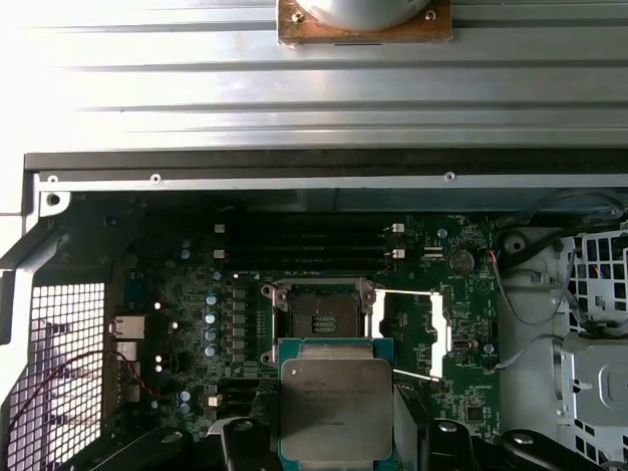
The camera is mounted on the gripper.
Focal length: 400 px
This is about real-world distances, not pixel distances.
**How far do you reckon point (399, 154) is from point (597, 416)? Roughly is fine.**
approx. 8 inches

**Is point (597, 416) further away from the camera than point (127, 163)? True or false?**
true

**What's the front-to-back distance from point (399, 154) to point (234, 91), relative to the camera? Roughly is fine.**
approx. 7 inches

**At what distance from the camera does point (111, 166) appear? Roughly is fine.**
approx. 7 inches

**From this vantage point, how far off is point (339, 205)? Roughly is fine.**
approx. 12 inches

